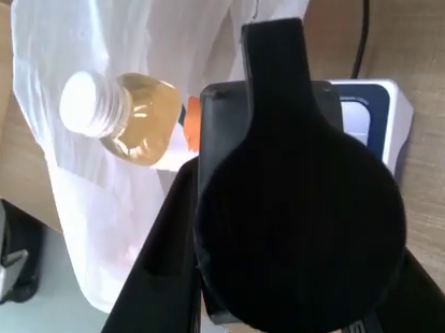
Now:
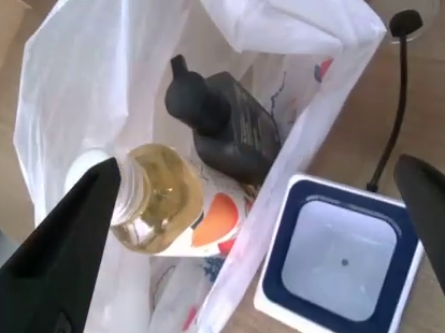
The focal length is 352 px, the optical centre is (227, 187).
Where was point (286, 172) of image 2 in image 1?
hidden
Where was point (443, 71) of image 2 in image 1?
out of view
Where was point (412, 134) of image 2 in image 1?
[384, 32]
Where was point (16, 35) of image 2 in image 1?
hidden
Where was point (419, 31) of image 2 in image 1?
out of view
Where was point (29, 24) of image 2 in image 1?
hidden
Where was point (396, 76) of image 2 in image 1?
out of view
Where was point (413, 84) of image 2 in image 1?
out of view
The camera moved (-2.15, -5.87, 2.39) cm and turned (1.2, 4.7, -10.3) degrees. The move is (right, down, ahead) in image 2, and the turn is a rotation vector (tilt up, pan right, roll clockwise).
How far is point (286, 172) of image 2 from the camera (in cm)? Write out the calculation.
Same point in image 1: hidden, so can't triangulate
Depth by eye: about 26.6 cm
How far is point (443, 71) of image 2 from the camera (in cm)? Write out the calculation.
Same point in image 1: out of view, so can't triangulate
Depth by eye: about 28.8 cm
